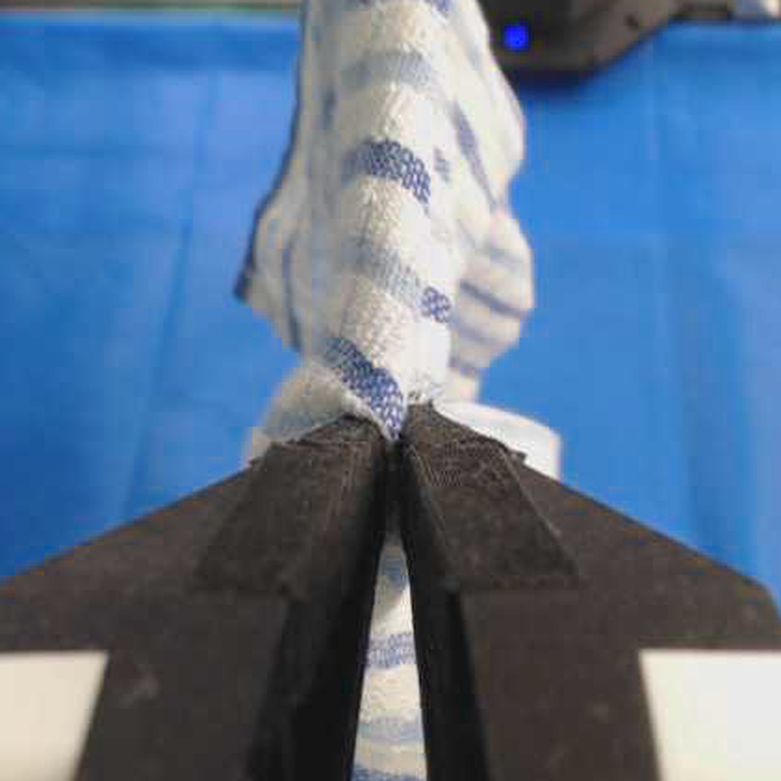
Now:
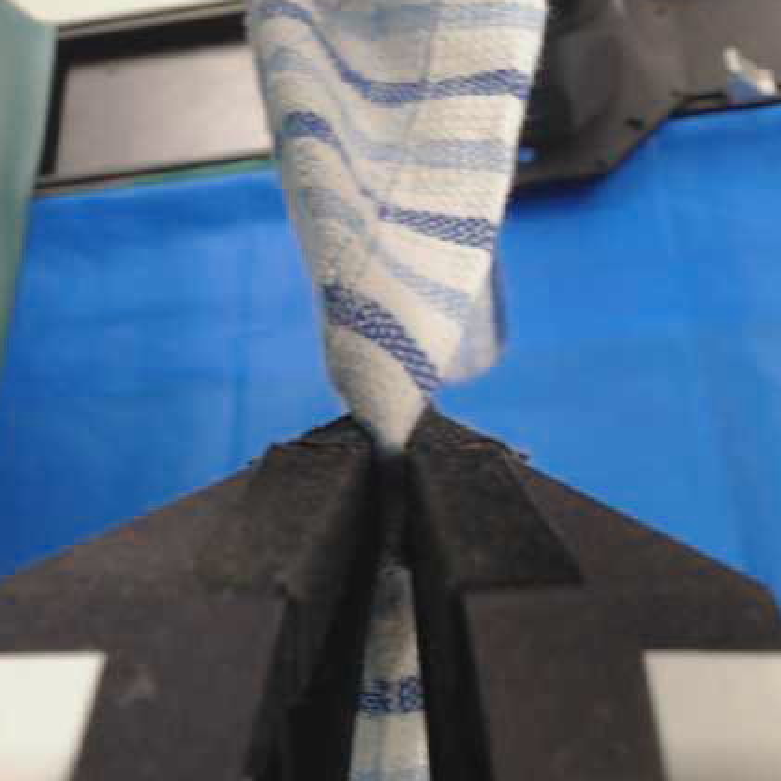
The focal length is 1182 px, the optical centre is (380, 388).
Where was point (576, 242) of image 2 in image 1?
[556, 136]
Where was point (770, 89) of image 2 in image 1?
[775, 9]
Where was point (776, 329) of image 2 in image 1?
[750, 251]
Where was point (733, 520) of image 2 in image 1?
[684, 437]
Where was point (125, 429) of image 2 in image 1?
[56, 269]
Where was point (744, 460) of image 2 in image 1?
[702, 379]
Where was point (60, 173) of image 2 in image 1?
out of view
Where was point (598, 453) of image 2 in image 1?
[553, 354]
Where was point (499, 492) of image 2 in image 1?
on the gripper
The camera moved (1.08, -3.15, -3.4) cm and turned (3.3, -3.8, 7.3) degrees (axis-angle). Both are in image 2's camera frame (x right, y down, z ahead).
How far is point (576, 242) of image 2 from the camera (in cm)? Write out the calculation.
Same point in image 1: (556, 136)
Lens distortion: small
With the camera's turn undone = (556, 136) rotated by (-3.3, 3.8, -7.3) degrees = (605, 179)
Disparity in y = 179 - 242 = -63 px
Pixels from centre = 179 - 388 = -209 px
Depth = (focal length × move down - pixels from centre × move ahead) / disparity = (1182 × (-3.15) - (-209) × (-3.4)) / (-63) = (-3723.3 - 710.6) / (-63) = -4433.9 / (-63) = 70.4 cm
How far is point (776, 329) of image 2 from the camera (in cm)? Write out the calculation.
Same point in image 1: (750, 251)
Lens distortion: small
With the camera's turn undone = (750, 251) rotated by (-3.3, 3.8, -7.3) degrees = (819, 266)
Disparity in y = 266 - 329 = -63 px
Pixels from centre = 266 - 388 = -122 px
Depth = (focal length × move down - pixels from centre × move ahead) / disparity = (1182 × (-3.15) - (-122) × (-3.4)) / (-63) = (-3723.3 - 414.8) / (-63) = -4138.1 / (-63) = 65.7 cm
